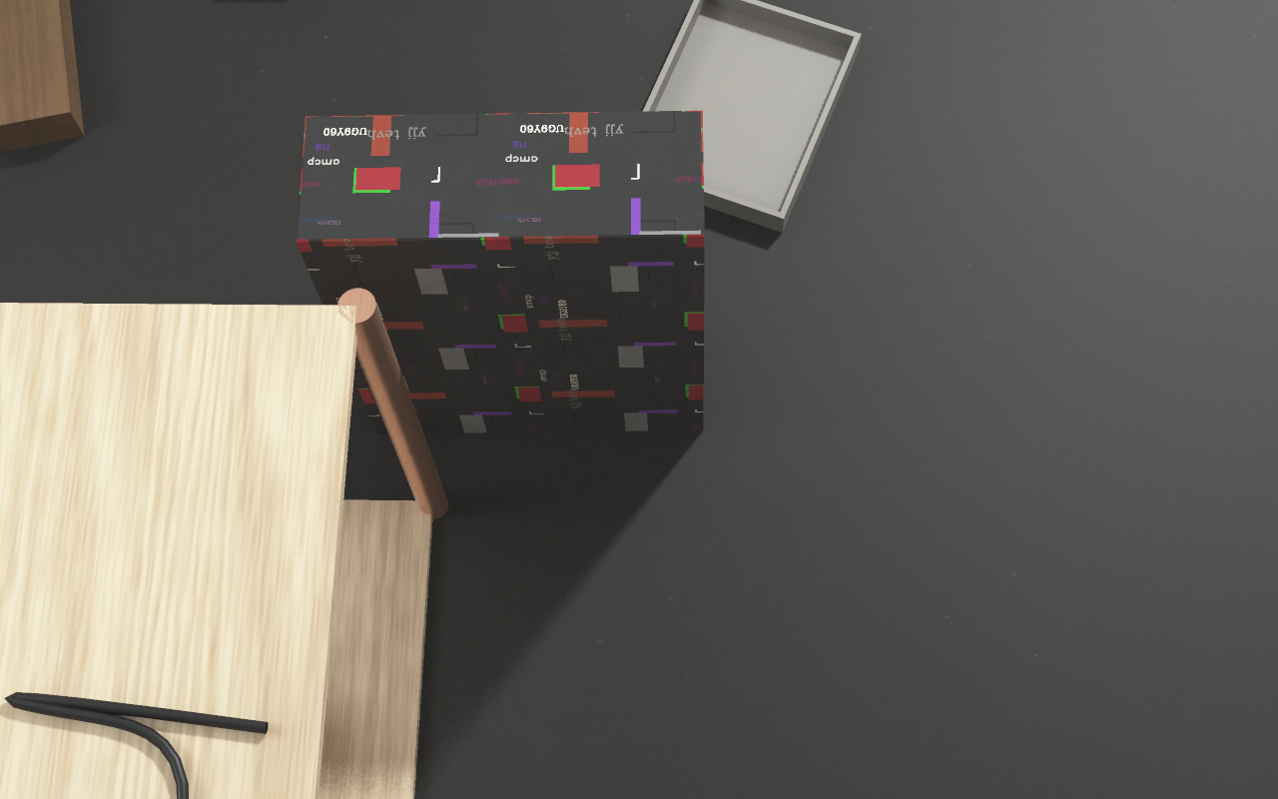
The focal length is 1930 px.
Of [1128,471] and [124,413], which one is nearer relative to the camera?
[124,413]

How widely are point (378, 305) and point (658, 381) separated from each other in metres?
0.150

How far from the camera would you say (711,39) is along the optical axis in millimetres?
1066

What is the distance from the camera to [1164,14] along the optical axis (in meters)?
1.068

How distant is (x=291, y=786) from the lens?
0.681 metres

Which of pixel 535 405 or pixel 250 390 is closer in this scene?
pixel 250 390

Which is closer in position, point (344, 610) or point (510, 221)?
point (510, 221)

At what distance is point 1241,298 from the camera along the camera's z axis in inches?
39.40

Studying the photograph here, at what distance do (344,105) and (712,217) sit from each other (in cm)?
21.4

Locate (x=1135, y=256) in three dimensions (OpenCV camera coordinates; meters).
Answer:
(0.261, -0.075, 1.012)

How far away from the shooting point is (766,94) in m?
1.052

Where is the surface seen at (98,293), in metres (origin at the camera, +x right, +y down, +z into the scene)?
(-0.286, -0.056, 1.021)

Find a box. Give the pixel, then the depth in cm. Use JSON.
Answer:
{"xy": [519, 262], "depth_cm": 80.3}

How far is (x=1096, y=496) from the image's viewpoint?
96.2 centimetres

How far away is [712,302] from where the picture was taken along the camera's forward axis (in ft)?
3.309

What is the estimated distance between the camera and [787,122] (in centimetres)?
104.5

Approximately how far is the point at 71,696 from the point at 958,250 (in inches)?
20.72

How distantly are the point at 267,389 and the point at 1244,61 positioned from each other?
23.53 inches
